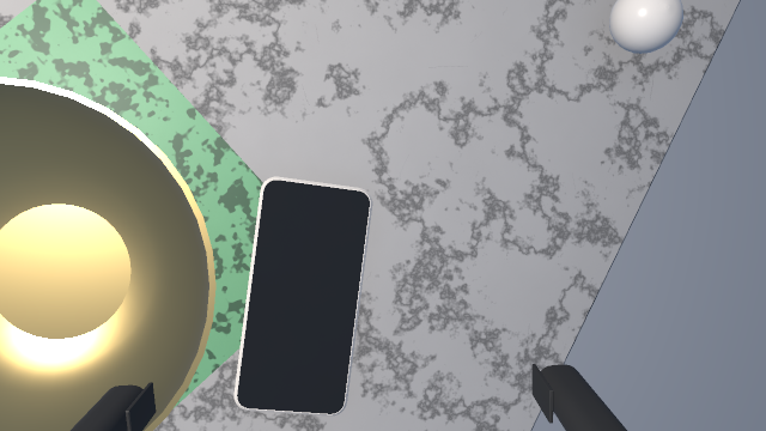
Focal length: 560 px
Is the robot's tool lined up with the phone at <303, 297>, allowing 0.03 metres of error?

no

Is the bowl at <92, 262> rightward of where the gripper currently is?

no

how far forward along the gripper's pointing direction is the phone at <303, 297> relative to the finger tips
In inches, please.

6.7 inches along the approach axis.

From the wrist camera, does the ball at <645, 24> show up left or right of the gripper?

Easy: right.

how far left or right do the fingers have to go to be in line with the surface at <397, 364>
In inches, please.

It's 1.0 inches to the right.

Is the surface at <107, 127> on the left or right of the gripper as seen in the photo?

Left, no doubt.

